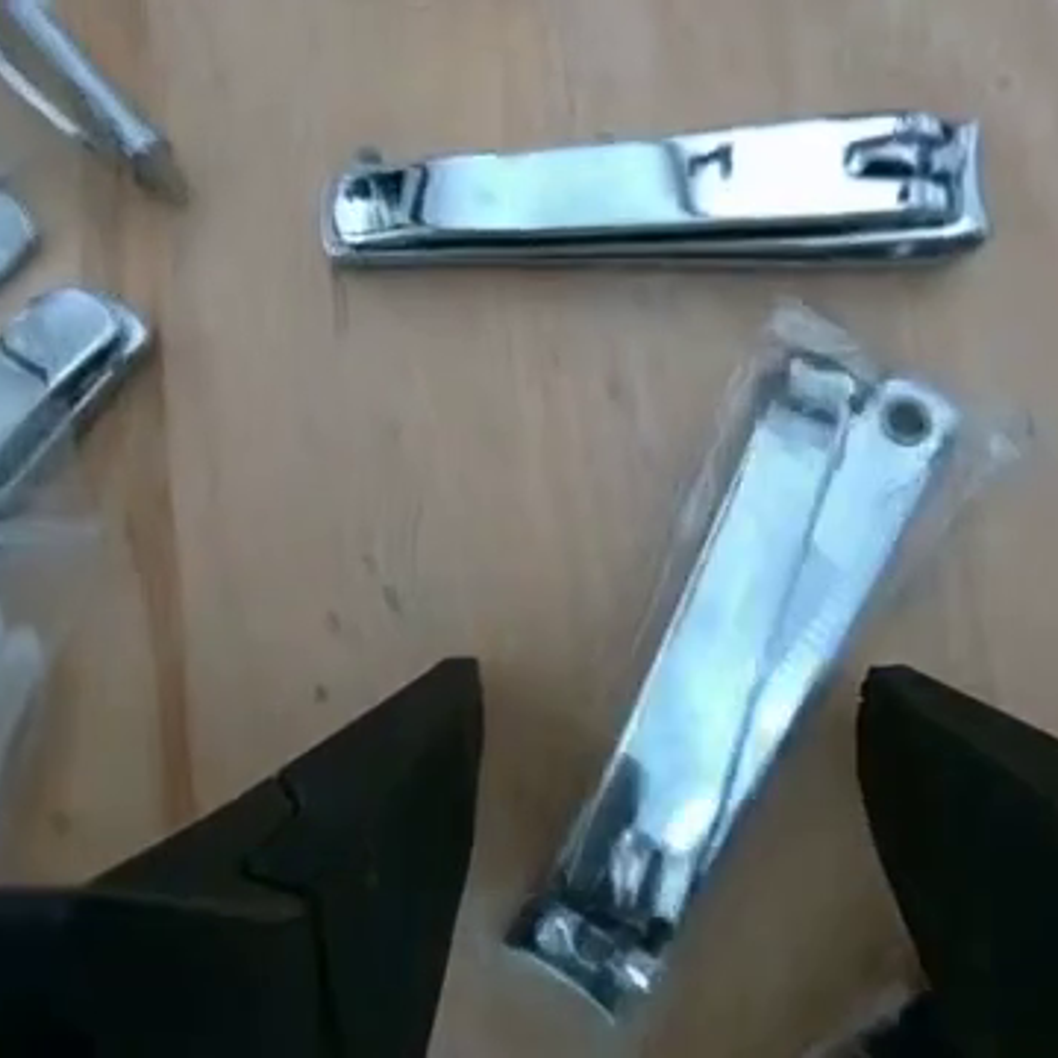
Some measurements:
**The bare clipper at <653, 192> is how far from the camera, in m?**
0.111 m.

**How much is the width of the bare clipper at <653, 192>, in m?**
0.014 m.

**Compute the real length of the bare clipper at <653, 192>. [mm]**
77 mm.

